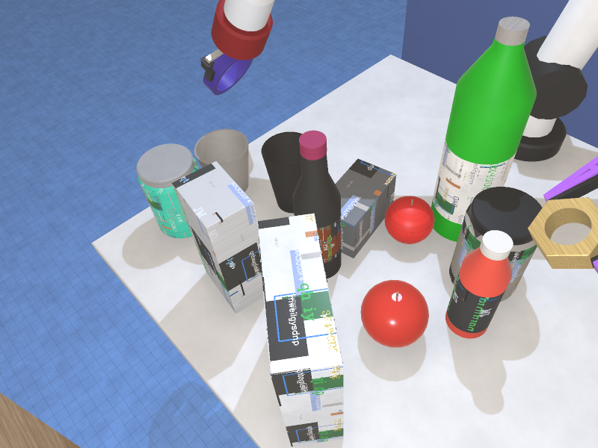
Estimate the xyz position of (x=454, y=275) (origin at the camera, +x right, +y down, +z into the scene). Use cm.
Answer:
(20.7, 6.8, 64.0)

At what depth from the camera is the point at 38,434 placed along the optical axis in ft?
2.76

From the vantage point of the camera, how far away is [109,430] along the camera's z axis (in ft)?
4.85

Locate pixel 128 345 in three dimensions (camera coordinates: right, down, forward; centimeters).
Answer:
(-58.7, 41.9, 166.0)

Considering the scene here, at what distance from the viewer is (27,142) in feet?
7.99

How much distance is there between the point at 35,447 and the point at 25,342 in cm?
106.7

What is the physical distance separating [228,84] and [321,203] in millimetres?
380

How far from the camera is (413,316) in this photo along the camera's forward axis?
0.56m

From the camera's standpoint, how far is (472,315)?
0.57 meters

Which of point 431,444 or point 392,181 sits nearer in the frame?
point 431,444

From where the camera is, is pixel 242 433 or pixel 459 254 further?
pixel 242 433

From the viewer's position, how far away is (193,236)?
2.051ft

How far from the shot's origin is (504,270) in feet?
1.68

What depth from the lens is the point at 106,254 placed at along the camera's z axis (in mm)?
737

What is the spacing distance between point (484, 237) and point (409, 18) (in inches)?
26.99

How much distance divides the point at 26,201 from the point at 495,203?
84.95 inches

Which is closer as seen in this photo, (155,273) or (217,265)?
(217,265)
